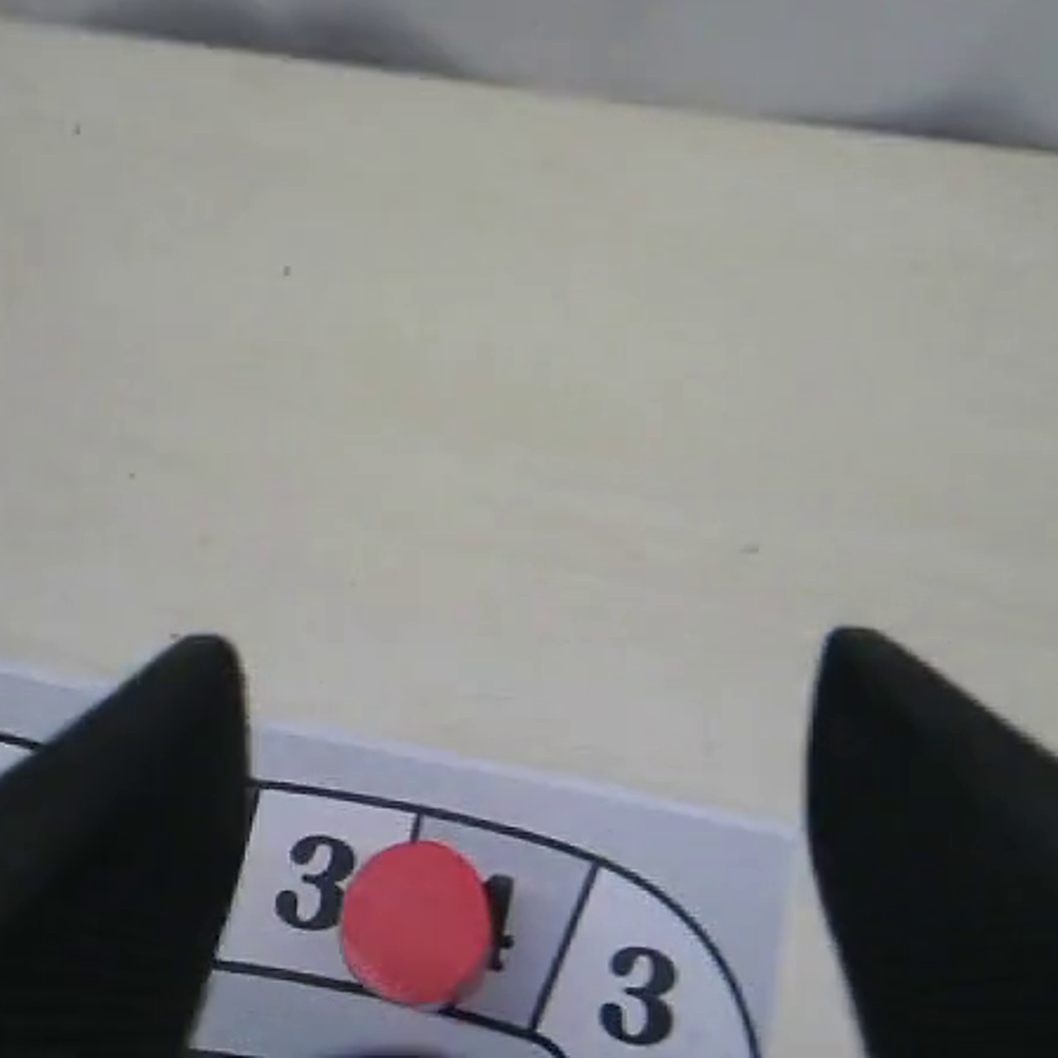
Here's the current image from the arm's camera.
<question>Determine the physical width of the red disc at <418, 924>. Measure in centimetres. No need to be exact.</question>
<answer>3 cm</answer>
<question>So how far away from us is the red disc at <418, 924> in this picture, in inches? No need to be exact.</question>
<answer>10 in</answer>
